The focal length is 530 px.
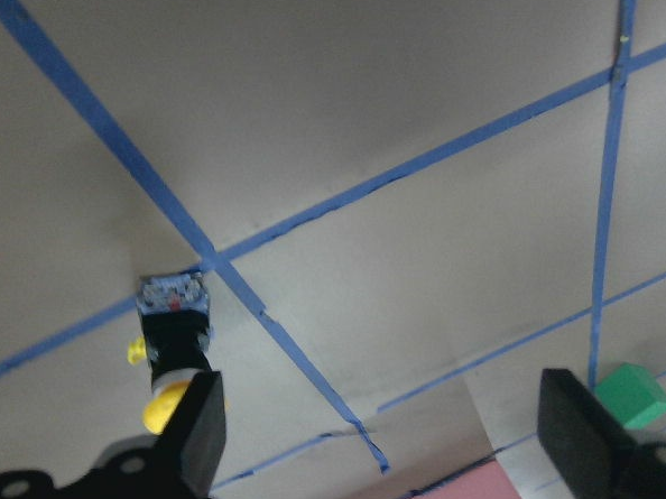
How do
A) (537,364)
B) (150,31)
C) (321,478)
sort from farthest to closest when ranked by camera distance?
(321,478) → (537,364) → (150,31)

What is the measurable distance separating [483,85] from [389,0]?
0.070m

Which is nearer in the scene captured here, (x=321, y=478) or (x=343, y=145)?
(x=343, y=145)

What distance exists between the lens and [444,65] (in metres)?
0.243

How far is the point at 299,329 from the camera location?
0.351 m

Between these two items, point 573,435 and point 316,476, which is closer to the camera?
point 573,435

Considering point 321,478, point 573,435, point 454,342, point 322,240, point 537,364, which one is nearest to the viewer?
point 573,435

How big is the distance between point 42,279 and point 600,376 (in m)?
0.539

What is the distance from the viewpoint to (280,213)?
278 millimetres

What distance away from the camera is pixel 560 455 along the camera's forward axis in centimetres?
12.8

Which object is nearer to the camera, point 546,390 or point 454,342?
point 546,390

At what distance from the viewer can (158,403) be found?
237mm

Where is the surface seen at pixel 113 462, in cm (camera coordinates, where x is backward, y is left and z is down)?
(-9.8, 4.1, 4.0)

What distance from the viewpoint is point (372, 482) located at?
581 mm

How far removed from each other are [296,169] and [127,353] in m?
0.159

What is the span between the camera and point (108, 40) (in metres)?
0.197

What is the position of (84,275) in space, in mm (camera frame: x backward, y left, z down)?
(-269, 126, 13)

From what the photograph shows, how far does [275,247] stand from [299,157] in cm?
5.9

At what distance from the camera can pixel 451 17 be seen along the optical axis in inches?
8.95

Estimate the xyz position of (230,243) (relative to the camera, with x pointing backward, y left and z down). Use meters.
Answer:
(-0.282, 0.055, -0.003)

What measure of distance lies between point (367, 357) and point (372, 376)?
0.031 meters

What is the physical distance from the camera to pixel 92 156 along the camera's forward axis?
0.227 metres

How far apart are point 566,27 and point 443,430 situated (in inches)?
16.19
